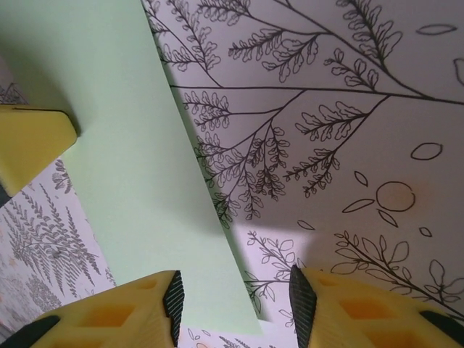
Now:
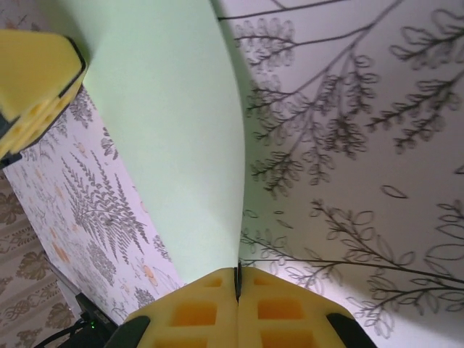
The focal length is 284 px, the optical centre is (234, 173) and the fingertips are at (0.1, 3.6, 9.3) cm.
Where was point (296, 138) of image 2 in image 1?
[233, 183]
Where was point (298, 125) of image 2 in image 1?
[235, 173]
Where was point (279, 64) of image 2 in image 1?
[219, 126]
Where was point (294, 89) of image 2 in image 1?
[231, 146]
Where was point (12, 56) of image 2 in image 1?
out of view
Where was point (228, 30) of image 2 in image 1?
[178, 96]
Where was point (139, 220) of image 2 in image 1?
[91, 252]
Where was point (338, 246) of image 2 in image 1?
[270, 268]
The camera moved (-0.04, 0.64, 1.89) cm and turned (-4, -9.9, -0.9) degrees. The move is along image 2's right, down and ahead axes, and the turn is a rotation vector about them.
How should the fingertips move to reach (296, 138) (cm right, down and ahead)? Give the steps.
Same point in image 1: (233, 183)
Lens distortion: small
Corrected for the turn = (233, 183) rotated by (4, 9.9, 0.9) degrees = (283, 163)
Parallax in y = 163 - 138 = 25 px
Pixels from centre = 163 - 173 = -10 px
Depth = (focal length * move down - pixels from centre * move ahead) / parallax = (284 * 0.64 - (-10) * 1.89) / 25 = (181.76 - (-18.9)) / 25 = 200.66 / 25 = 8.0 cm
Right of the camera = (x - centre x) * depth / focal length = (296 - 234) * 8.0 / 284 = 1.7 cm
Down from the camera = (y - centre y) * depth / focal length = (138 - 173) * 8.0 / 284 = -1.0 cm
Offset = (right, down, depth) - fingertips = (1.7, -1.0, 8.0) - (0.1, 3.6, 9.3) = (1.6, -4.6, -1.3) cm
If I closed now, would that point be between the fingertips? no
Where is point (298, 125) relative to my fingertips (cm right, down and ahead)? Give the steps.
Same point in image 1: (235, 173)
Lens distortion: small
Corrected for the turn = (235, 173) rotated by (4, 9.9, 0.9) degrees = (285, 153)
Parallax in y = 153 - 125 = 28 px
Pixels from centre = 153 - 173 = -20 px
Depth = (focal length * move down - pixels from centre * move ahead) / parallax = (284 * 0.64 - (-20) * 1.89) / 28 = (181.76 - (-37.8)) / 28 = 219.56 / 28 = 7.8 cm
Right of the camera = (x - centre x) * depth / focal length = (298 - 234) * 7.8 / 284 = 1.8 cm
Down from the camera = (y - centre y) * depth / focal length = (125 - 173) * 7.8 / 284 = -1.3 cm
Offset = (right, down, depth) - fingertips = (1.8, -1.3, 7.8) - (0.1, 3.6, 9.3) = (1.7, -4.9, -1.5) cm
If I closed now, would that point be between the fingertips? no
